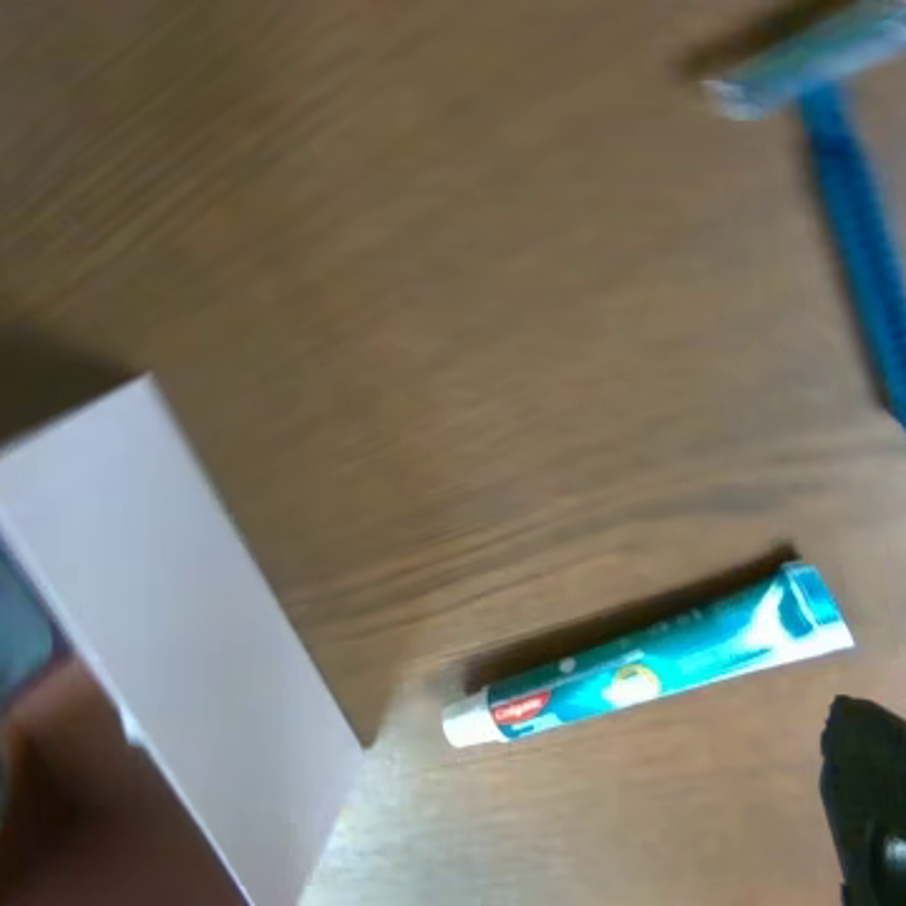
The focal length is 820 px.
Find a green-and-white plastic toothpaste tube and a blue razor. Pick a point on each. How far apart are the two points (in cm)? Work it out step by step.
Green-and-white plastic toothpaste tube: pixel (766, 627), depth ≈ 26.4 cm
Blue razor: pixel (856, 39), depth ≈ 19.4 cm
Difference in the image plane ≈ 15.7 cm
Depth difference = 26.4 - 19.4 = 7.0 cm
Straight-line distance = sqrt(difference in the image plane^2 + depth difference^2) = sqrt(15.7^2 + 7.0^2) = 17.2 cm
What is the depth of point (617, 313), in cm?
25.0
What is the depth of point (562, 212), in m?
0.243
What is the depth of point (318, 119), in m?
0.255
